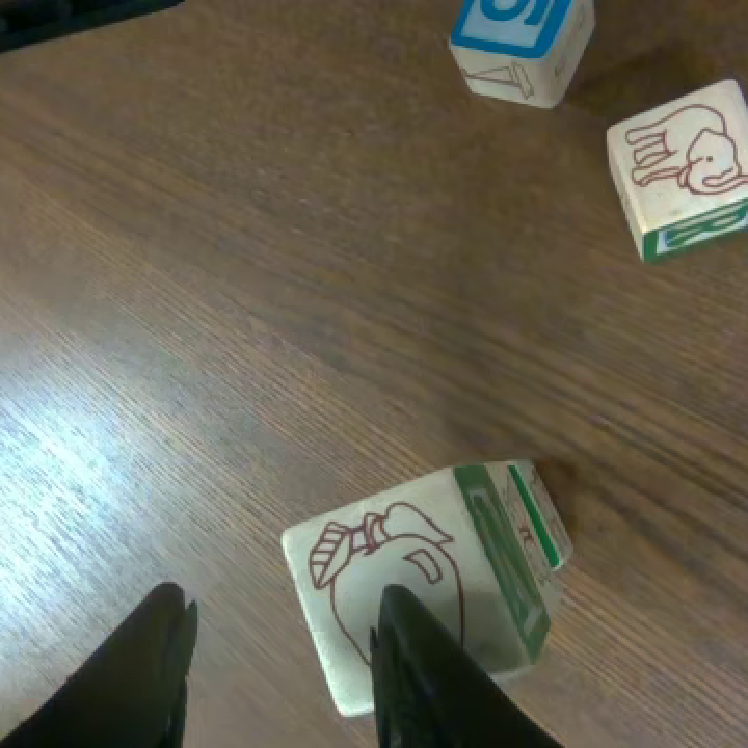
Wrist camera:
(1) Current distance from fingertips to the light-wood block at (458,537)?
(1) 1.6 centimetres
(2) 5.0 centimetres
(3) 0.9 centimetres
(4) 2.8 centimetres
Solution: (4)
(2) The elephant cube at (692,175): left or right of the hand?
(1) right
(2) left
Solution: (1)
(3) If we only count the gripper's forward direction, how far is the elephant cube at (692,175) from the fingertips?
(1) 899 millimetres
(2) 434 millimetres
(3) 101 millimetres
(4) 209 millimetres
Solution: (3)
